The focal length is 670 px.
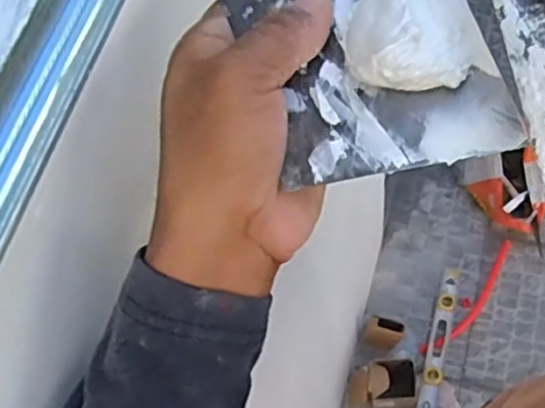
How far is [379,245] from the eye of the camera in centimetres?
207.2

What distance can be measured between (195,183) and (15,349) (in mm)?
115

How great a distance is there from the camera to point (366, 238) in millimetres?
2042

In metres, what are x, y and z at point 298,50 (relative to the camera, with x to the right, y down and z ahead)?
(0.012, -0.061, 0.275)

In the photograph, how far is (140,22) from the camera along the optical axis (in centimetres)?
36.0

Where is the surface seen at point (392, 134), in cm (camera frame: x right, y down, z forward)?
(4.8, -2.8, 26.7)

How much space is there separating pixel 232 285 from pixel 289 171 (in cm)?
5.1

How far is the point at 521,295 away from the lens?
1.961 m

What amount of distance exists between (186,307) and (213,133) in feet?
0.224

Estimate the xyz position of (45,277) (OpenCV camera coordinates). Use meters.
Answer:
(-0.097, 0.033, 0.315)

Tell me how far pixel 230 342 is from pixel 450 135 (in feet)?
0.401

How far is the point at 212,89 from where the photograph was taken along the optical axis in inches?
10.10

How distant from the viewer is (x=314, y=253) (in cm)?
193.2

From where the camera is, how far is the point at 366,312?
2049 millimetres

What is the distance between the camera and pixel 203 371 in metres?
0.276

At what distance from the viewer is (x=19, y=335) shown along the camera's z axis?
305 mm
